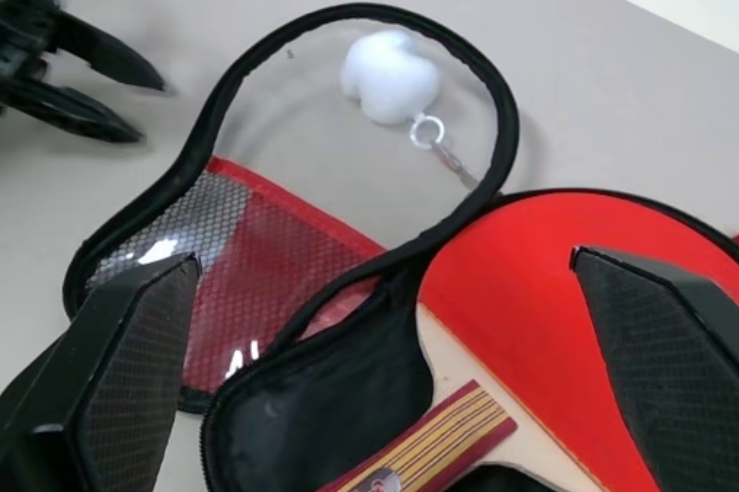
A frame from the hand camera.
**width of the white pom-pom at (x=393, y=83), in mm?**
48 millimetres

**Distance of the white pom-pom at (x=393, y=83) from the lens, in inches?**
14.0 inches

